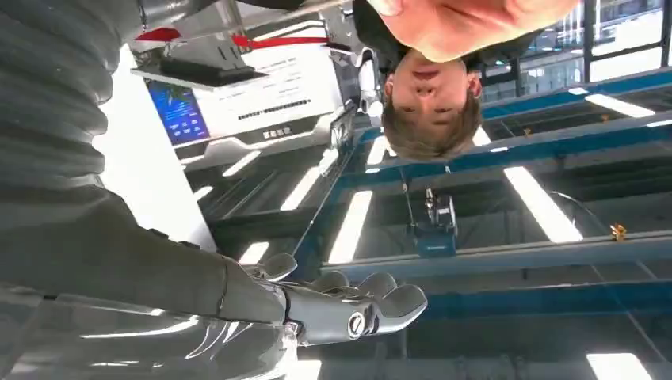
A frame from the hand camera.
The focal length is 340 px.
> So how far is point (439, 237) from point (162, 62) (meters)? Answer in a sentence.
The direct distance between point (439, 237) and point (162, 62) works out to 1.88 metres.
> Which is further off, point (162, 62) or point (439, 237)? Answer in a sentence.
Of point (162, 62) and point (439, 237), the one sitting further away is point (439, 237).
